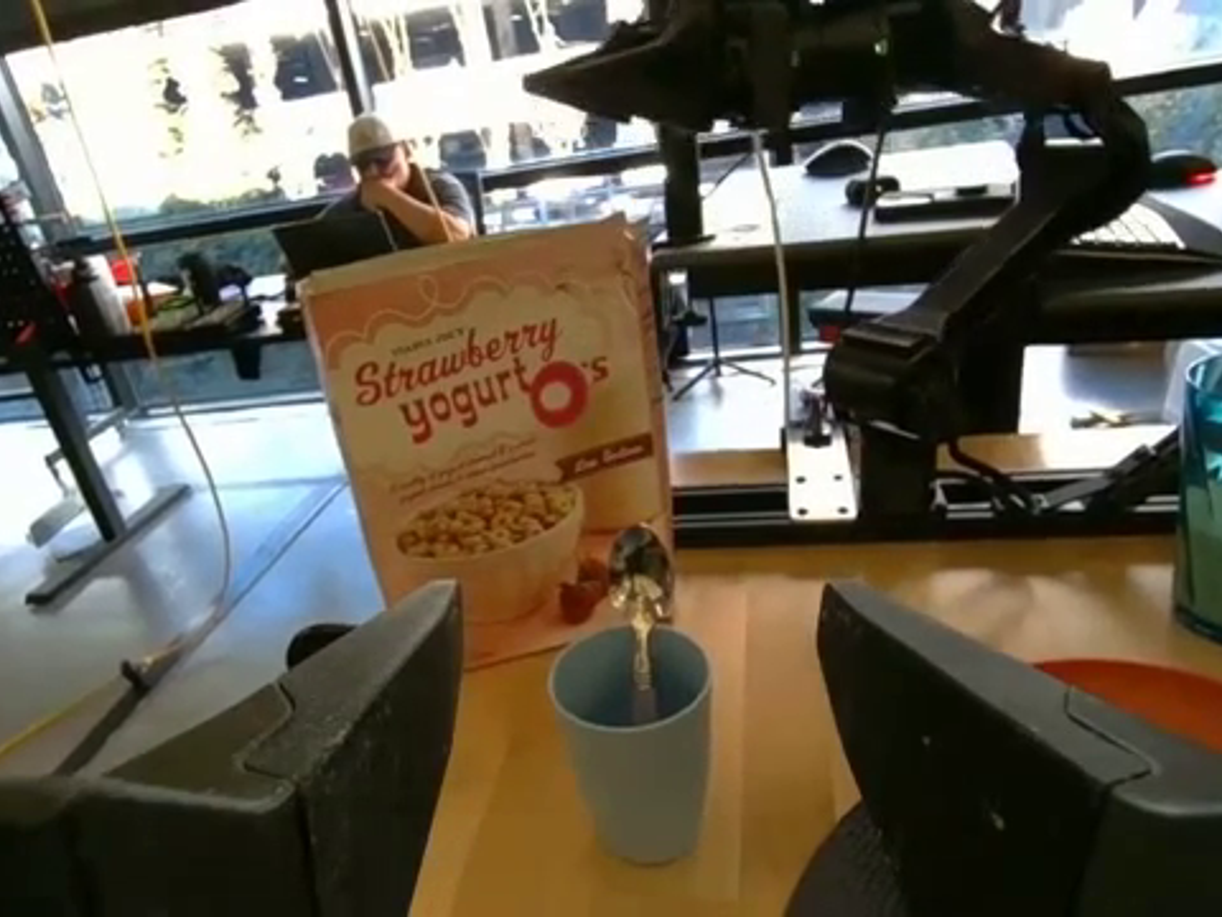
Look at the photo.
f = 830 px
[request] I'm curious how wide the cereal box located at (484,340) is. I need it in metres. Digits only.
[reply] 0.201
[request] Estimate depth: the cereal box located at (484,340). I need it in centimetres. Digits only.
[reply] 49.1
